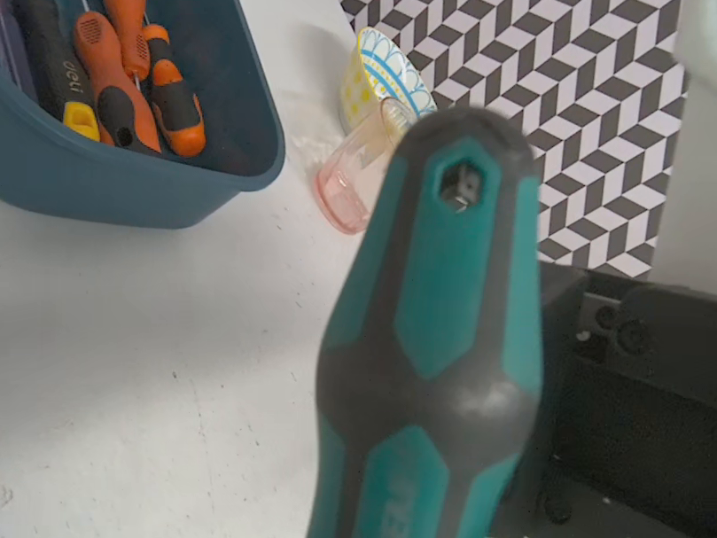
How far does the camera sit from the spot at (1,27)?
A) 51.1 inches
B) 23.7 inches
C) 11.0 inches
C
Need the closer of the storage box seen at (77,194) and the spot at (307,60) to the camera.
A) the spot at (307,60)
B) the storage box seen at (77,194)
B
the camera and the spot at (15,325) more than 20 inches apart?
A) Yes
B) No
B
